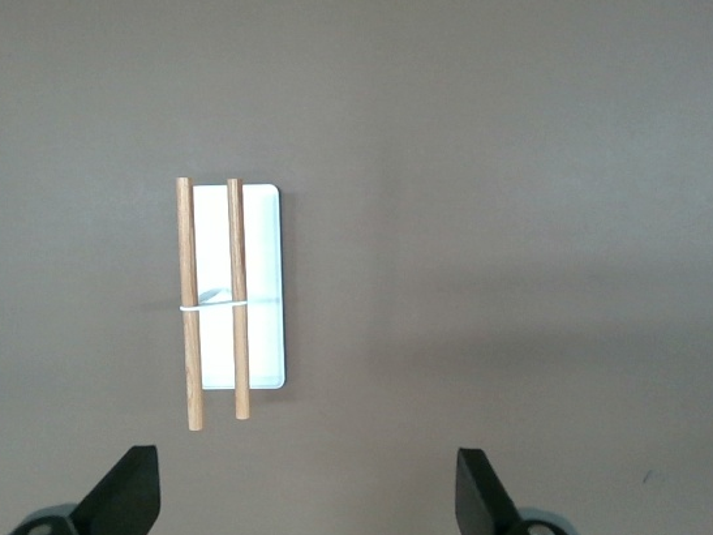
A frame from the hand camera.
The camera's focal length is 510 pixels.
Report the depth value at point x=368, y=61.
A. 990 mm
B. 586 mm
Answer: B. 586 mm
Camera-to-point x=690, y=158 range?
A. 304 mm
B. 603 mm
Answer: B. 603 mm
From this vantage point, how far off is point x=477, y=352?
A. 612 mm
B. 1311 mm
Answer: A. 612 mm
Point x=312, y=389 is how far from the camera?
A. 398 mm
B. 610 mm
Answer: B. 610 mm
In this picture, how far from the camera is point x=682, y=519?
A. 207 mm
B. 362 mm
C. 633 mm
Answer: C. 633 mm
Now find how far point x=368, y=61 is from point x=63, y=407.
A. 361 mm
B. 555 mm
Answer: B. 555 mm
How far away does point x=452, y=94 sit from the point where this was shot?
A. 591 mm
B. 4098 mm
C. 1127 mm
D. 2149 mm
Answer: A. 591 mm
